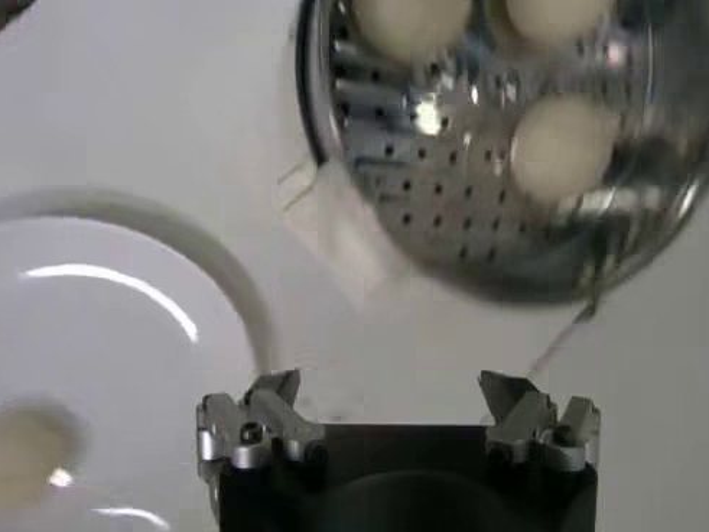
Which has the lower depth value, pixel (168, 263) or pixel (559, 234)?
pixel (559, 234)
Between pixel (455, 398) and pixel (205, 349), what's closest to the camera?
pixel (205, 349)
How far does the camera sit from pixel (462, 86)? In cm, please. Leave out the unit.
33.8
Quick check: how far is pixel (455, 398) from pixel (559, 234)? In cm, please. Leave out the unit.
25.4
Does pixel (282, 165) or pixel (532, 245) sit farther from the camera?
pixel (282, 165)
